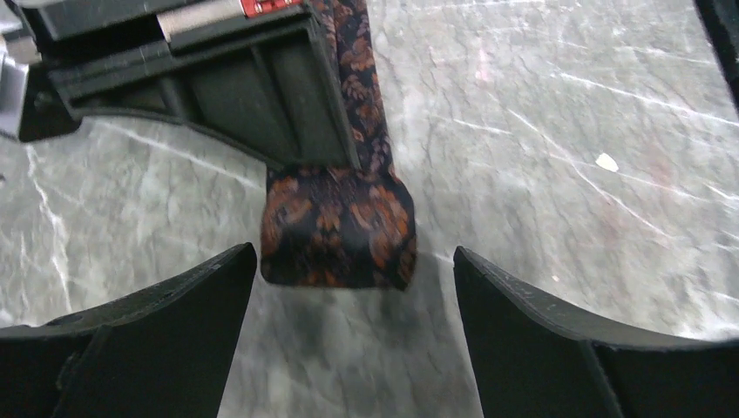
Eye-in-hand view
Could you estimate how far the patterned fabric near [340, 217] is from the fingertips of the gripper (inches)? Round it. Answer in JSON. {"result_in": 1}
